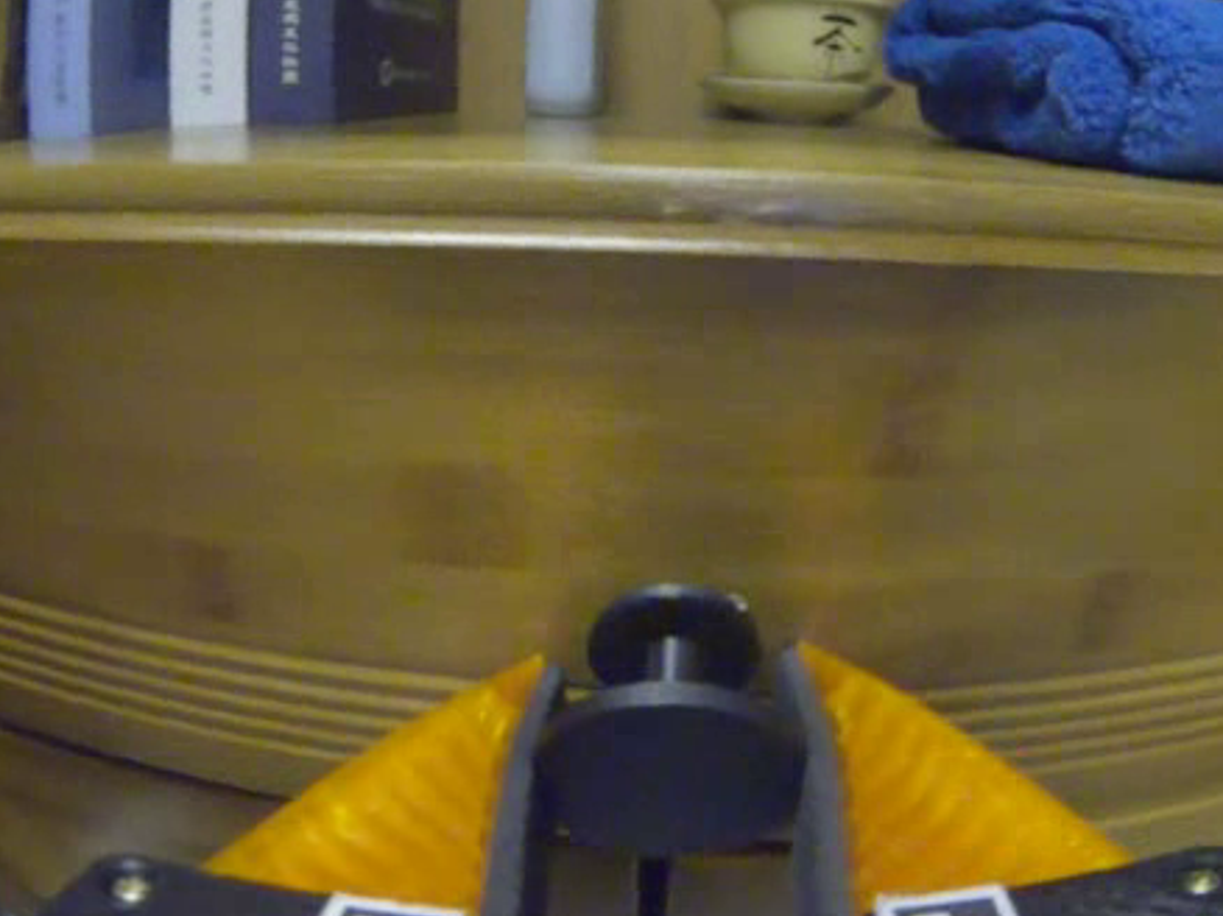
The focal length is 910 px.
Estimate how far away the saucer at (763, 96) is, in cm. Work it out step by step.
True span ≈ 6.9 cm
Edges: (710, 95), (877, 101)
Span in the image = √((877 - 710)² + (101 - 95)²) = 167 px
Depth = focal length · true span / span in the image = 910 · 6.9 / 167 = 37.6 cm
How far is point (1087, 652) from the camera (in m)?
0.139
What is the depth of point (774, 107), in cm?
36.3
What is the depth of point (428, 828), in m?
0.088
